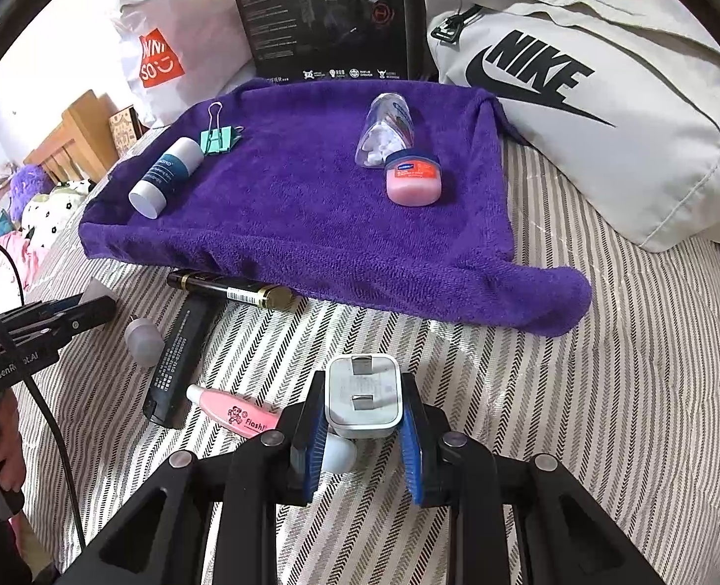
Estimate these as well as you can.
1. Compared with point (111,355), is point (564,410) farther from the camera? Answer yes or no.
no
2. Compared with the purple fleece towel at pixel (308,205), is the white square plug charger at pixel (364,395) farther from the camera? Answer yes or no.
no
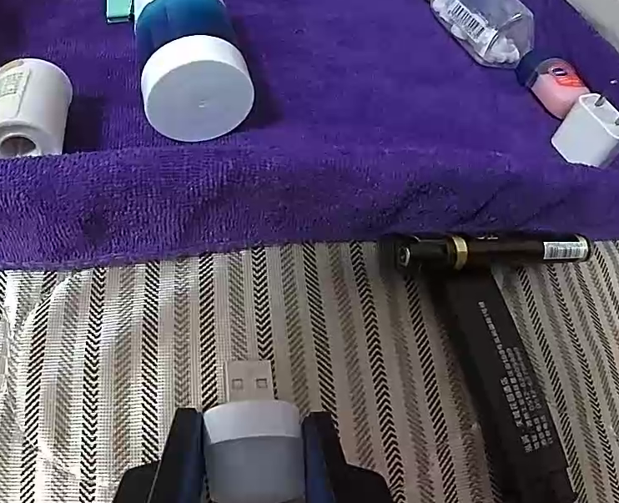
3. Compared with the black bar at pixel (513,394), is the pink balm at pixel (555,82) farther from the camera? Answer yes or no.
yes
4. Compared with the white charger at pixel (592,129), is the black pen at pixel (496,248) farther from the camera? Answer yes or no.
no
